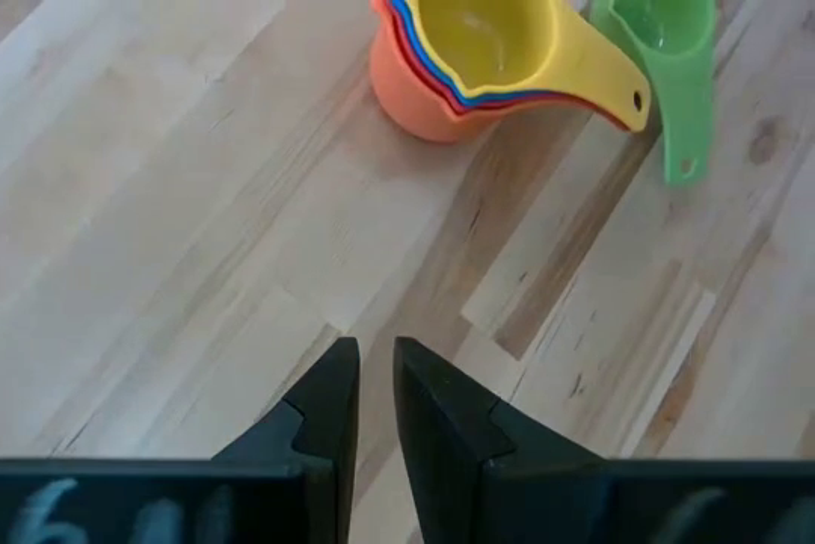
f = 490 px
If motion from the green cup near (661,29)'s position to the yellow cup near (510,46)'s position continued one more equal step, would it end up to the right or left of the yellow cup near (510,46)?
[A] left
[B] right
A
If the yellow cup near (510,46) and the green cup near (661,29) traded places, would the yellow cup near (510,46) then be on the right or left of the green cup near (661,29) in the photo?
[A] right
[B] left
A
